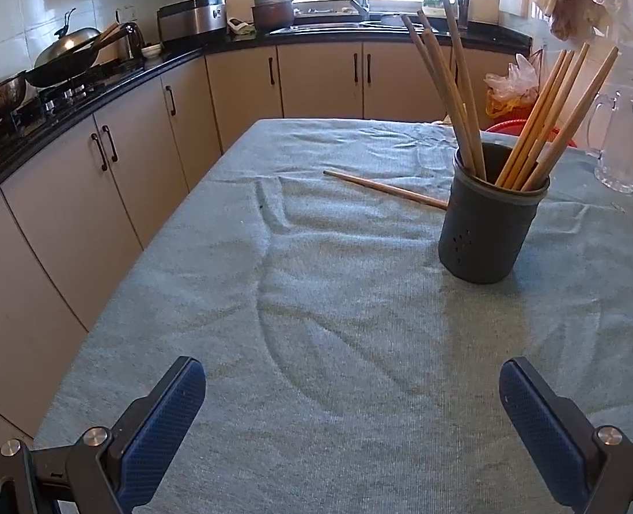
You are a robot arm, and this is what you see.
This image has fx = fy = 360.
Let me check the distance from point (130, 86) to point (552, 295). [cm] Roughly is fine. Say it as you would aloud.
one hundred twenty-eight centimetres
Quick one: depth of the wrinkled blue-grey terry cloth at (356, 335)? [cm] Roughly is fine. Say it as you would aloud.
twenty-six centimetres
